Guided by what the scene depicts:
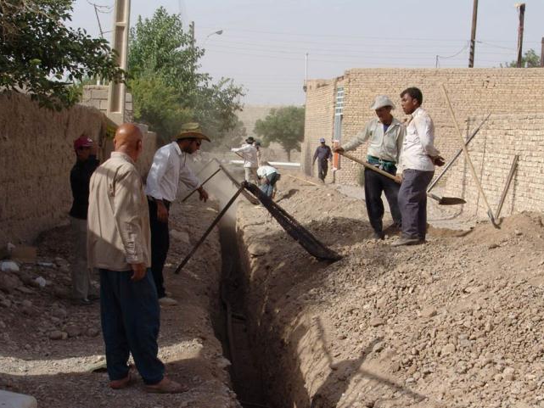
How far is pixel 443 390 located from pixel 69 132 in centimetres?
595

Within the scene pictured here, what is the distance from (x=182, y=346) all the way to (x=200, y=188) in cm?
188

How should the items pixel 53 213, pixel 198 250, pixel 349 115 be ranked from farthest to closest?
pixel 349 115 > pixel 198 250 > pixel 53 213

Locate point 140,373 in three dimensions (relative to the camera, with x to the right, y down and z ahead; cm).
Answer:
(-81, 105, 450)

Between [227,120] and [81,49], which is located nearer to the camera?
[81,49]

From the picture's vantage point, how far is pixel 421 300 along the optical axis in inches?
242

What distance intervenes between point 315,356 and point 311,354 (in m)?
0.09

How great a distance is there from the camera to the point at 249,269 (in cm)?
1024

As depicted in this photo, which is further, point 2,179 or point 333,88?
point 333,88

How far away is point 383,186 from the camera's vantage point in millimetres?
8001

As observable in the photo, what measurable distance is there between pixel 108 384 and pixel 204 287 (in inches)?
145

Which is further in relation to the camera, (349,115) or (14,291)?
(349,115)

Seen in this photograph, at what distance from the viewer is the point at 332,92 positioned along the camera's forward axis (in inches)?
949

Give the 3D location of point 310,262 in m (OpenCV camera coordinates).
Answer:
(0.43, 0.67, 8.20)

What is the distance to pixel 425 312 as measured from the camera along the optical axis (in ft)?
19.2

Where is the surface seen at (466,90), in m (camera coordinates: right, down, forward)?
(5.48, -3.21, 20.18)

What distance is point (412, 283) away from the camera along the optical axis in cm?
646

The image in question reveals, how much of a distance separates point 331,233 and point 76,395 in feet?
17.9

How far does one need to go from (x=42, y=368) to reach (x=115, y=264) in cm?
118

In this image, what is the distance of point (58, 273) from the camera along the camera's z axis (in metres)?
7.21

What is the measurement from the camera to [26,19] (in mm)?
6632

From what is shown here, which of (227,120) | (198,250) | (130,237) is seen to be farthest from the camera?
(227,120)

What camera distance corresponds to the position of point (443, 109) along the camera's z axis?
67.8 ft
